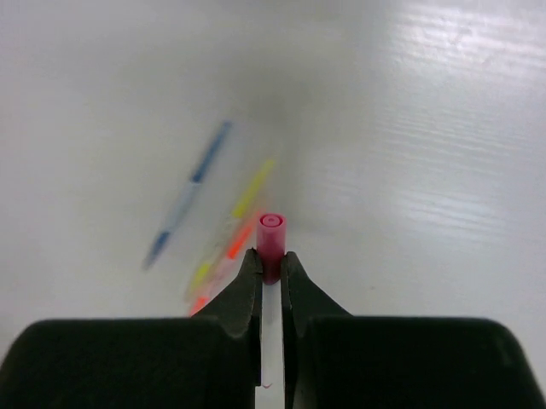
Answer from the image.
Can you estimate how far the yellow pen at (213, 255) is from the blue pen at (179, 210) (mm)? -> Best guess: 43mm.
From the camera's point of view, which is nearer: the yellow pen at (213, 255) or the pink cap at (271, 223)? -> The pink cap is the nearer one.
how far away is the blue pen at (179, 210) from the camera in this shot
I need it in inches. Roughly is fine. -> About 10in.
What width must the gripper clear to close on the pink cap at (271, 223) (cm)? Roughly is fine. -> It measures about 1cm.
